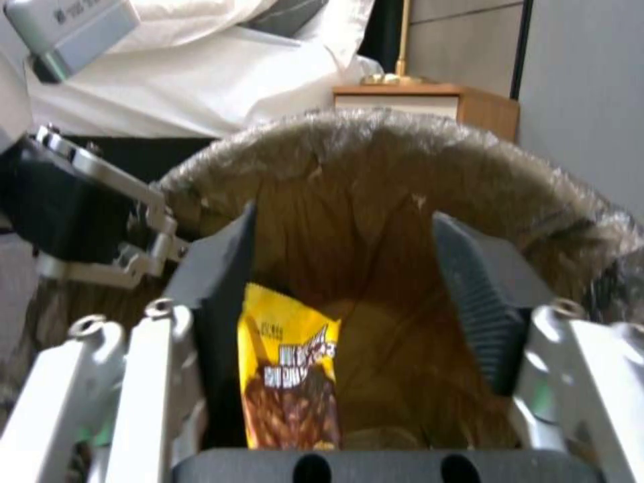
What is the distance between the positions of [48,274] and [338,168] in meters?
0.140

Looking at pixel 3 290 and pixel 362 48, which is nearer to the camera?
pixel 3 290

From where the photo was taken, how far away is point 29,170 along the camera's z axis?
155mm

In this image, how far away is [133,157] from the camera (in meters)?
0.667

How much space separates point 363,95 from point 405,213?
67.8cm

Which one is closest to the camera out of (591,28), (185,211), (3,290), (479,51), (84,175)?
(84,175)

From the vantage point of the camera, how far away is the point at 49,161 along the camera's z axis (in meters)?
0.152

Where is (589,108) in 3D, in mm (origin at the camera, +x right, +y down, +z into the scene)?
(600, -225, 731)

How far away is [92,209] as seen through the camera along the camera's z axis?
0.494 feet

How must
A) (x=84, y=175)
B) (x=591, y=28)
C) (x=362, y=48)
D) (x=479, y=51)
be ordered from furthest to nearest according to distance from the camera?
1. (x=362, y=48)
2. (x=479, y=51)
3. (x=591, y=28)
4. (x=84, y=175)

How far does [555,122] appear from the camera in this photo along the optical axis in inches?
30.81

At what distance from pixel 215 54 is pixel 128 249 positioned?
0.650 meters

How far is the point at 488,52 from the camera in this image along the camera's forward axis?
2.889ft

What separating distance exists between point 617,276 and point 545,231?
28mm

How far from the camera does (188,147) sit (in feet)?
2.401

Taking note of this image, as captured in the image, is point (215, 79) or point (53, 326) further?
point (215, 79)

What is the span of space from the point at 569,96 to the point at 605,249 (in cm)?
83.5

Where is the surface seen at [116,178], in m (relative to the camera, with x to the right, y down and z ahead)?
(-0.101, -0.023, 0.157)

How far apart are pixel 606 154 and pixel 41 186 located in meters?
0.954

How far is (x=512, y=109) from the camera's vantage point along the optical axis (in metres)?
0.801

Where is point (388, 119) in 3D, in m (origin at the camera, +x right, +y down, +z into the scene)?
(0.031, -0.044, 0.157)

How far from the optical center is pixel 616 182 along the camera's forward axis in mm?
710

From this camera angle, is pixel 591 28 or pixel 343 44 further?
pixel 343 44
